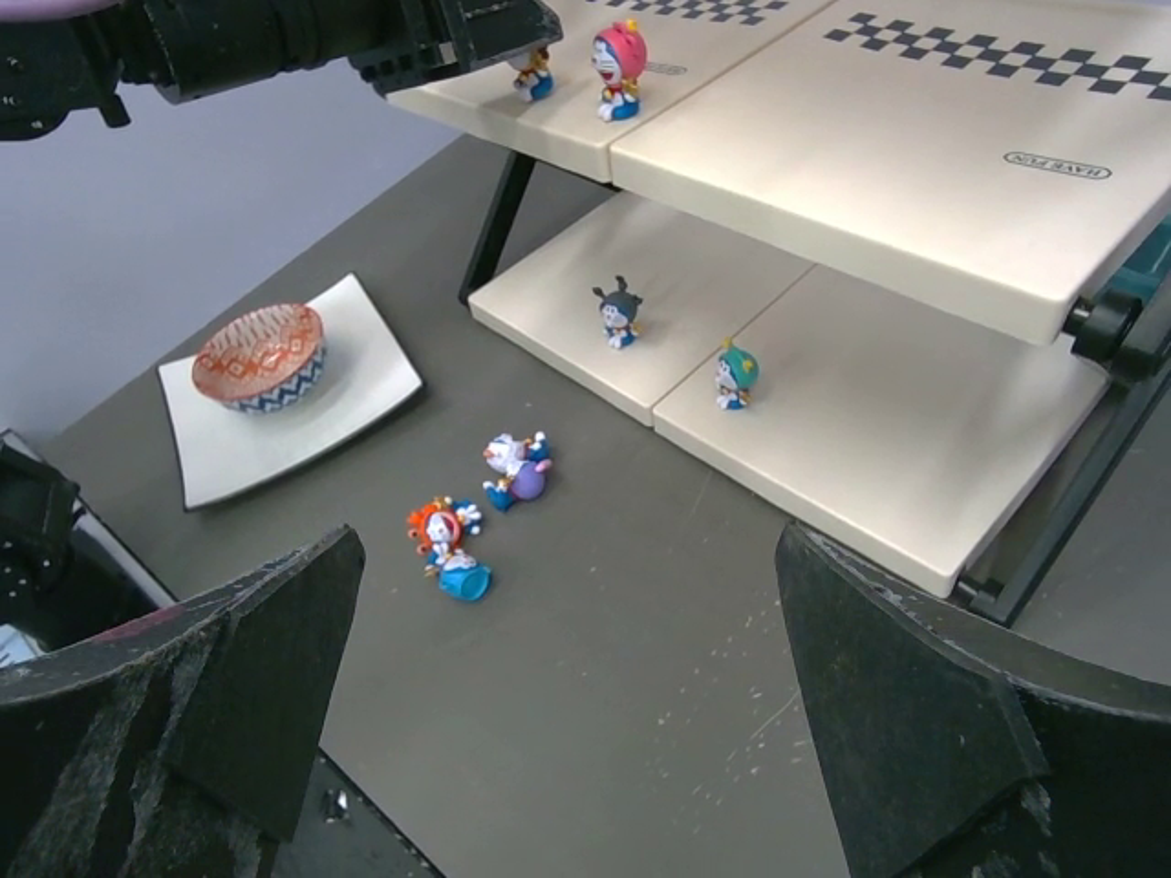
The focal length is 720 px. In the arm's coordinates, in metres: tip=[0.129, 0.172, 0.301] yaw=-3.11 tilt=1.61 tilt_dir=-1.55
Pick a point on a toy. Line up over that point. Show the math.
Toy: pixel (619, 46)
Spot straight below the gripper: (685, 863)
Error right in the picture ≈ 0.020 m, after correcting for the viewing angle (in raw pixels, the point is left of the landing spot)
Error up in the picture ≈ 0.307 m
Picture right, in the arm's axes = (cos(yaw), sin(yaw)) = (cos(-3.11), sin(-3.11)) = (-1.000, -0.032)
Picture up, in the arm's axes = (-sin(yaw), cos(yaw)) = (0.032, -1.000)
Move = error right × picture right + error up × picture up = 0.020 × (-1.000, -0.032) + 0.307 × (0.032, -1.000) = (-0.010, -0.308) m
New position = tip + move = (0.129, 0.172) + (-0.010, -0.308) = (0.119, -0.136) m
Length of the move = √((-0.010)² + (-0.308)²) = 0.308 m
Lined up already (within 0.02 m)? 0.308 ≥ 0.02, so no
